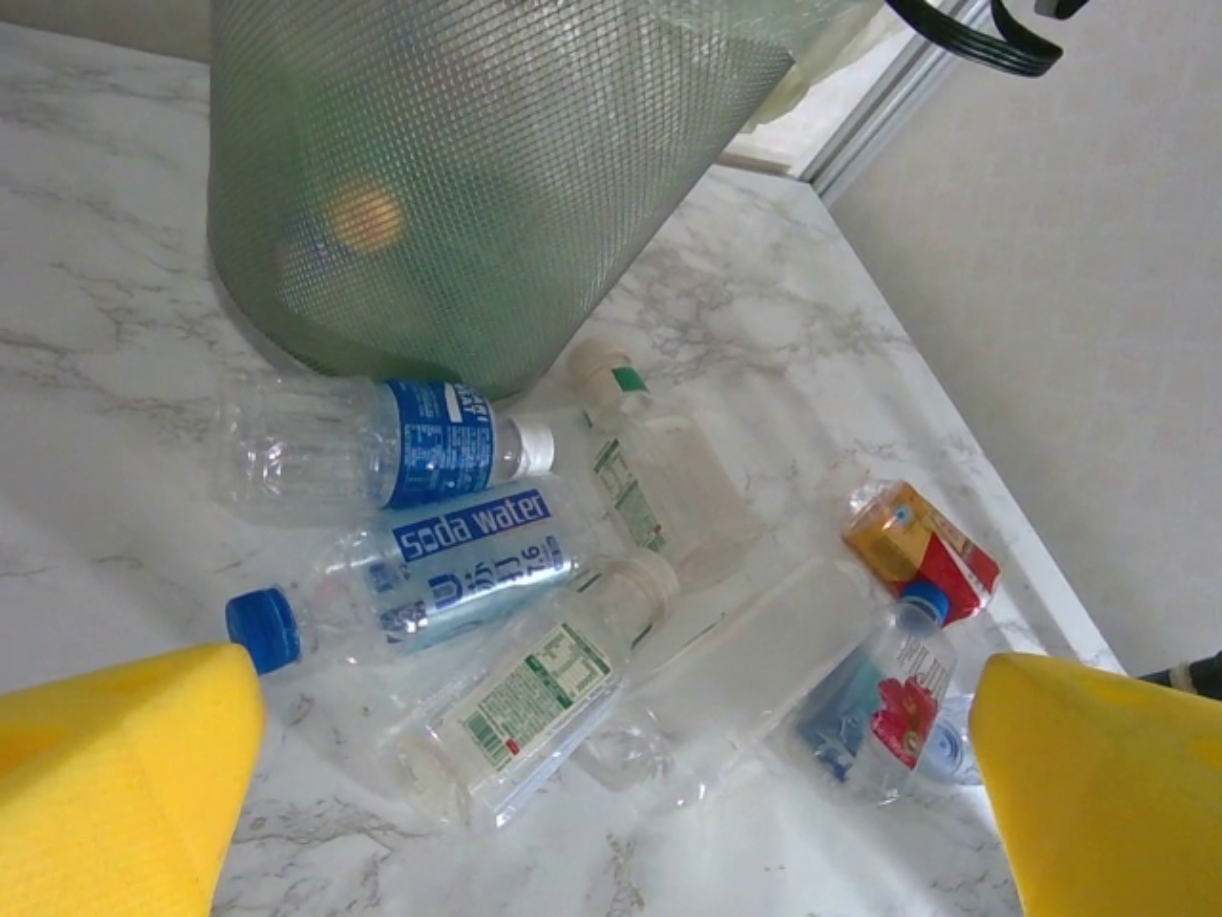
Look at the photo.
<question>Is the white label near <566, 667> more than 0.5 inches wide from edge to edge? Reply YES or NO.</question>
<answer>YES</answer>
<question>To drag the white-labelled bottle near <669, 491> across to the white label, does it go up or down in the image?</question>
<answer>down</answer>
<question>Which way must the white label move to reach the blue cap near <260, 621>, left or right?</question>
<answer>left</answer>
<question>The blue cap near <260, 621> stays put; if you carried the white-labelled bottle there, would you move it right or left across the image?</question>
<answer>left</answer>
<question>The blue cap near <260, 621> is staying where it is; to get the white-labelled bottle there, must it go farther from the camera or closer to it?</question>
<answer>closer</answer>
